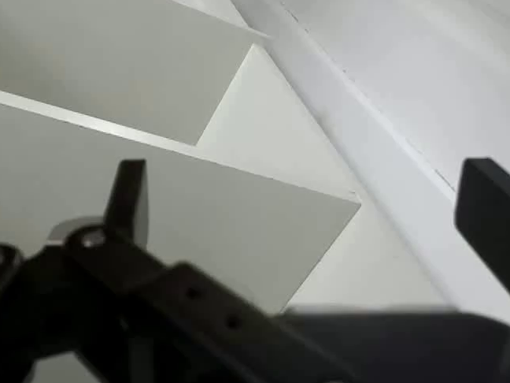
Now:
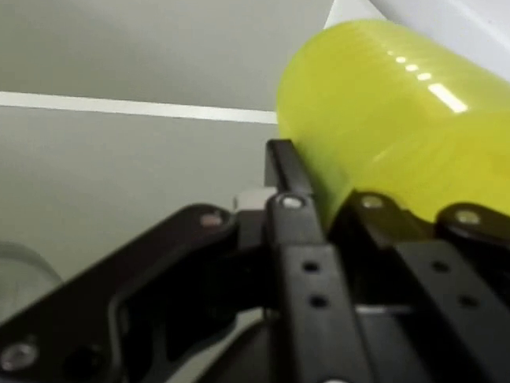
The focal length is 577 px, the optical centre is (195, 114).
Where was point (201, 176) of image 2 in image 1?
[77, 191]
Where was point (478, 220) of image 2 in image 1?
on the gripper
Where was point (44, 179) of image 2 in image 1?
out of view
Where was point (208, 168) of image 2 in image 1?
[86, 183]
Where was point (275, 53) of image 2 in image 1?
[178, 100]
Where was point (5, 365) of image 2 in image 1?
on the gripper
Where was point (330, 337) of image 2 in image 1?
on the gripper
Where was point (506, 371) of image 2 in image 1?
on the gripper
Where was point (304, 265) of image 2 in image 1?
on the gripper
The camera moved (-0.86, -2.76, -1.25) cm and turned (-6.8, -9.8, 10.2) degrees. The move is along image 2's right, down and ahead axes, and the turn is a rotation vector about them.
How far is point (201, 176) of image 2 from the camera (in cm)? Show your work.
Same point in image 1: (77, 191)
Lens distortion: small
With the camera's turn undone = (77, 191) rotated by (6.8, 9.8, -10.2) degrees = (187, 132)
Shift in y = 132 − 176 = -44 px
Pixels from centre = 132 − 114 = 18 px
Depth = (focal length × move down − pixels from centre × move ahead) ÷ shift = (577 × (-2.76) − 18 × (-1.25)) ÷ (-44) = (-1592.52 − (-22.5)) ÷ (-44) = -1570.02 ÷ (-44) = 35.7 cm
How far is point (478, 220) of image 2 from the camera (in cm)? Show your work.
Same point in image 1: it moves with the camera, so can't triangulate
Depth by eye ≈ 11.8 cm
